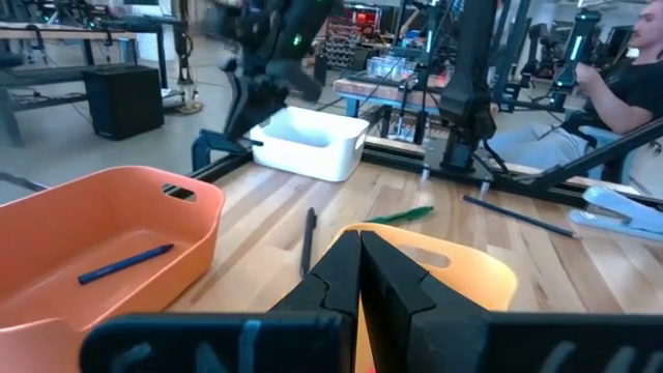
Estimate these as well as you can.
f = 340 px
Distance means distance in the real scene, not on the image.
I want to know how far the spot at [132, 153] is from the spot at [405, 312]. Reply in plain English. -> Between the spot at [132, 153] and the spot at [405, 312], the distance is 312.2 cm.
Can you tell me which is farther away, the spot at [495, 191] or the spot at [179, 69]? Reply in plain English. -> When the spot at [495, 191] and the spot at [179, 69] are compared by camera distance, the farther is the spot at [179, 69].
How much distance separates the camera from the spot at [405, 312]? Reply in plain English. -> The camera's distance to the spot at [405, 312] comes out to 6.1 cm.
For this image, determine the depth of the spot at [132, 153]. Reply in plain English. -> The camera is separated from the spot at [132, 153] by 269.6 cm.
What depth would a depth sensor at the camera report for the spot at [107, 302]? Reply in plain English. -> In this image, the depth of the spot at [107, 302] is roughly 28.7 cm.
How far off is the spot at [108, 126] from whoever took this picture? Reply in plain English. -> Seen from the camera, the spot at [108, 126] lies at a depth of 286.7 cm.
